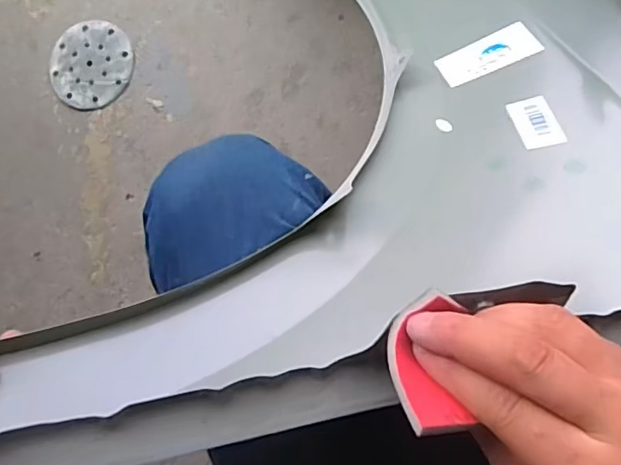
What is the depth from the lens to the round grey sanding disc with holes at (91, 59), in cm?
79.6
